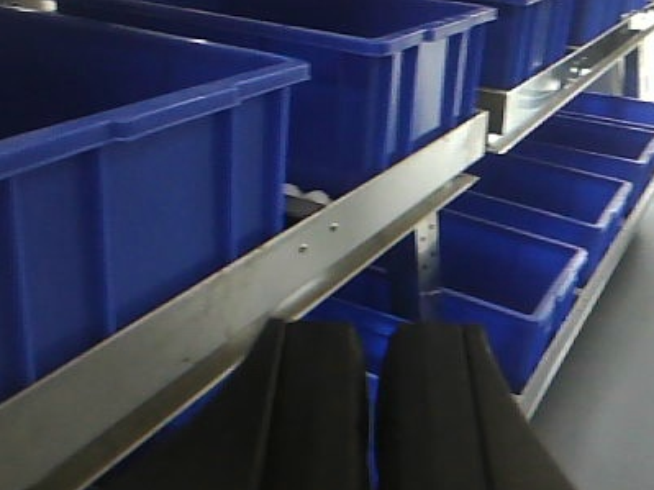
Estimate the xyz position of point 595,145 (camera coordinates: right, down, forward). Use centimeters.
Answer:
(81.1, -30.2, 241.2)

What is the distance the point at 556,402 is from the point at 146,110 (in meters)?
1.46

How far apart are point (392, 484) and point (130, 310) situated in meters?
0.51

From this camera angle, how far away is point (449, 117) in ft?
3.41

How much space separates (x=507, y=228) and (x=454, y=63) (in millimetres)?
730

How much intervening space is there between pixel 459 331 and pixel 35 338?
17.46 inches

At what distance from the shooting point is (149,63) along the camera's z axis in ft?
2.49

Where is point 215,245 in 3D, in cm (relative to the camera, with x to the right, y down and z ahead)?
(-8.8, 0.0, 64.4)

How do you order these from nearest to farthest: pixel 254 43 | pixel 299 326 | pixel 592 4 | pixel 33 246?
pixel 299 326, pixel 33 246, pixel 254 43, pixel 592 4

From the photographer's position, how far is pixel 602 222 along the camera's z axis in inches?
68.30

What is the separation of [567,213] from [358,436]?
2.02 metres

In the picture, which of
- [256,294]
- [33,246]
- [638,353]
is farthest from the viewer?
[638,353]

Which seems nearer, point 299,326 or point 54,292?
point 299,326

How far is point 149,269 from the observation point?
583 mm

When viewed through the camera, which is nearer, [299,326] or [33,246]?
[299,326]

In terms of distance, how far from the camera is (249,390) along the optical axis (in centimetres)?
9.9

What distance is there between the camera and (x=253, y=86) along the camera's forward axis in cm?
60.8

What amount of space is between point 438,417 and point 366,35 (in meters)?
1.04

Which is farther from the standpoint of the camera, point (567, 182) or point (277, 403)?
point (567, 182)

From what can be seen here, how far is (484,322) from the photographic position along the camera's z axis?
139.3cm

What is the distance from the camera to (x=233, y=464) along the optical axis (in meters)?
0.08

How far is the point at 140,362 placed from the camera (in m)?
0.58

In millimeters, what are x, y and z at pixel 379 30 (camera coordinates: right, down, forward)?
(71, -289, 1071)
